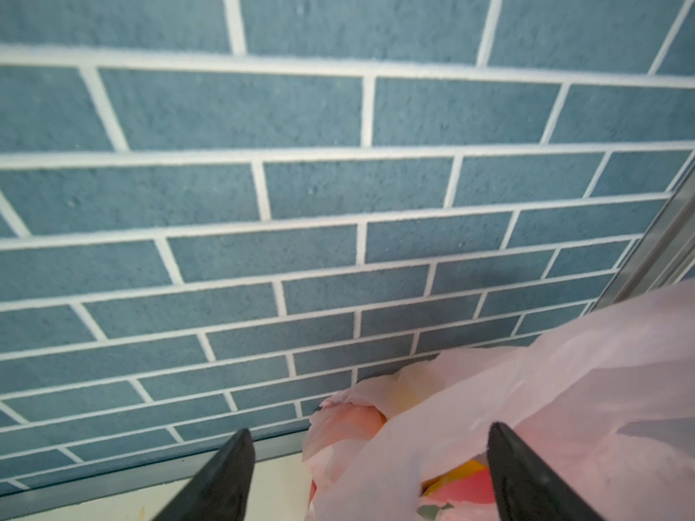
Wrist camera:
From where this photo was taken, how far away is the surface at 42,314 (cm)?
The surface at 42,314 sits about 20.3 centimeters away.
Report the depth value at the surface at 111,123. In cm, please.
It's roughly 15.1 centimeters from the lens.
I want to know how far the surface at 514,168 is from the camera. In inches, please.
Estimated at 8.0 inches.
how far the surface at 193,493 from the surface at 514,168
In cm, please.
It's about 23.4 centimeters.
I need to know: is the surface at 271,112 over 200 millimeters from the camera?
no
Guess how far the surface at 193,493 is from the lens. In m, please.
0.068 meters.
